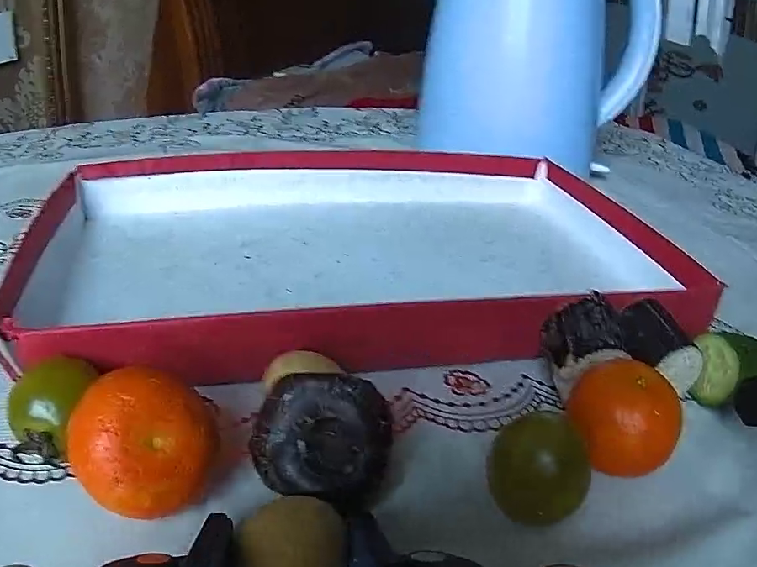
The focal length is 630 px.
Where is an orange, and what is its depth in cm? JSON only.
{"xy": [142, 441], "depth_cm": 16.8}
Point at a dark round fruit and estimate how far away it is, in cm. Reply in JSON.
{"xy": [322, 437], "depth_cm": 17.9}
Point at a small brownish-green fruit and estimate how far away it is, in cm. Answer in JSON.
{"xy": [290, 548], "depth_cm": 14.0}
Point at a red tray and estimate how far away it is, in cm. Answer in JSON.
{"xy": [210, 338], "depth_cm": 21.7}
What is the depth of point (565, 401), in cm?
22.0
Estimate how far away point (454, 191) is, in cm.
39.9
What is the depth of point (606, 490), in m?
0.19
